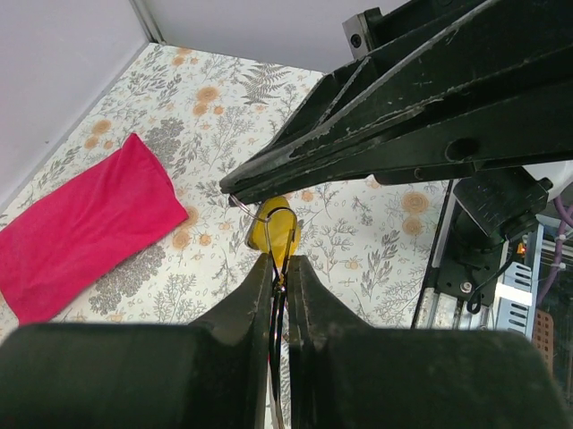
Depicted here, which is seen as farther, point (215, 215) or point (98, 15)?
point (98, 15)

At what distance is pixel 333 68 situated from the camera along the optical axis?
724 millimetres

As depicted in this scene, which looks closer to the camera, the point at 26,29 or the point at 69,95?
the point at 26,29

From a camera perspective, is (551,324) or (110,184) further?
(110,184)

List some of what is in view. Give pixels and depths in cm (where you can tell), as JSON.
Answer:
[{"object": "yellow-headed key", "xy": [273, 234], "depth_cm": 14.0}, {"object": "keyring", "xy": [278, 299]}, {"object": "magenta cloth", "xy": [81, 224], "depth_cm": 55.4}]

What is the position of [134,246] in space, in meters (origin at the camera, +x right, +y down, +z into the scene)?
(-0.235, 0.041, 0.528)

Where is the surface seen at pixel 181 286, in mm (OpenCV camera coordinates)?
(-156, 97, 504)

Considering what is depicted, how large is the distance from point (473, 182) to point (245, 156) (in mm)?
362

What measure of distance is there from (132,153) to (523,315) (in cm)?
64.3

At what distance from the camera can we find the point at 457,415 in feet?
0.093

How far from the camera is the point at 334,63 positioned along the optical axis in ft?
2.338

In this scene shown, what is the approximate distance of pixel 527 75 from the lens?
0.093 m

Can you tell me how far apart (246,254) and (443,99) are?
0.435 m

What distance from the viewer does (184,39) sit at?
817 millimetres

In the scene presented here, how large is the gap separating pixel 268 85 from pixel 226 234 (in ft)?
1.078

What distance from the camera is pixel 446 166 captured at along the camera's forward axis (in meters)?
0.142

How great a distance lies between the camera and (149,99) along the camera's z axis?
2.326 feet

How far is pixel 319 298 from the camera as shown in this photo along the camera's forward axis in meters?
0.094
